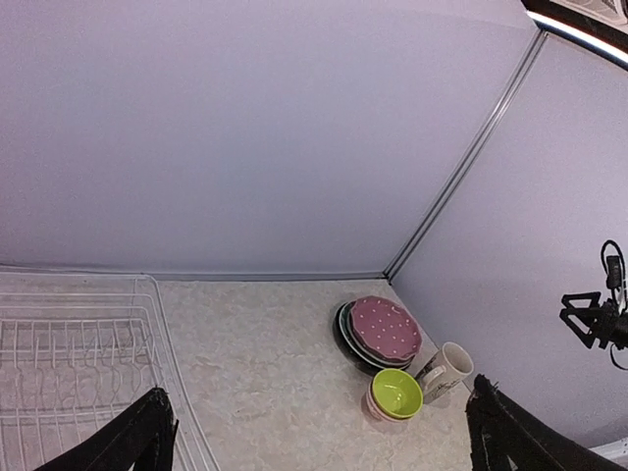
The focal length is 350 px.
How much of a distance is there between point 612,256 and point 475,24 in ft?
1.894

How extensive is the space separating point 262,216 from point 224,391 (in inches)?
14.68

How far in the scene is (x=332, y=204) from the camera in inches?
32.48

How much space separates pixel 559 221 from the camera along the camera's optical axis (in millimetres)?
739

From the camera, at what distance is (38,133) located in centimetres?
39.6

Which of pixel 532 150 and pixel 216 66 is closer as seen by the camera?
pixel 216 66

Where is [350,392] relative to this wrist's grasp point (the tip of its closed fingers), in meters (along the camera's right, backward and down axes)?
(0.073, -0.572, 0.271)

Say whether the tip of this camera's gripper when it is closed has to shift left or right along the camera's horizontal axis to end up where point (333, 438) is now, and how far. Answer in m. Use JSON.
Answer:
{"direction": "right", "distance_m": 0.032}

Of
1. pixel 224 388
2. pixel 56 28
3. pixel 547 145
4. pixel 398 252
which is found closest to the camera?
pixel 56 28

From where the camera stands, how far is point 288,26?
490mm

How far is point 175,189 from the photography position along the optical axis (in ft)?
1.962

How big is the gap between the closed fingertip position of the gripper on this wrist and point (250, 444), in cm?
49.1

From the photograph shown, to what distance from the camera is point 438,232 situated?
1047 mm

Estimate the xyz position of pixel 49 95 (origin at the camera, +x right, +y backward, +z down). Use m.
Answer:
(-0.386, -0.372, -0.205)

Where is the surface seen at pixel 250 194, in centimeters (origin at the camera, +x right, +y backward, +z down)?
(-13.0, -69.2, -8.4)

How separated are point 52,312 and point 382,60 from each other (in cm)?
77.5

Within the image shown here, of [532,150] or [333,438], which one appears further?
[532,150]

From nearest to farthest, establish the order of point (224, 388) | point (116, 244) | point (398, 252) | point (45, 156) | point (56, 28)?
point (56, 28) < point (45, 156) < point (224, 388) < point (116, 244) < point (398, 252)

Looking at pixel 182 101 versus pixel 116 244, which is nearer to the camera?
pixel 182 101

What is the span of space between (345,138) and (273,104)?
0.632 ft

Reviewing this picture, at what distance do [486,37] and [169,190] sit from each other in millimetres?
795

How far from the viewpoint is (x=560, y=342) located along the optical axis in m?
0.704

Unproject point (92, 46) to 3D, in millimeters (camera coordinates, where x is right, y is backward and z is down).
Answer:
(-311, -365, -265)

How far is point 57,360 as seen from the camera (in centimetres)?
42.2

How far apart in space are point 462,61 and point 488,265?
1.823 feet

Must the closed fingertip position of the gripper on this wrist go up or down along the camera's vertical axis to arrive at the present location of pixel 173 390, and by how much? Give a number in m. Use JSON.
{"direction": "down", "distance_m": 0.201}

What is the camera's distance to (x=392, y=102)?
2.287ft
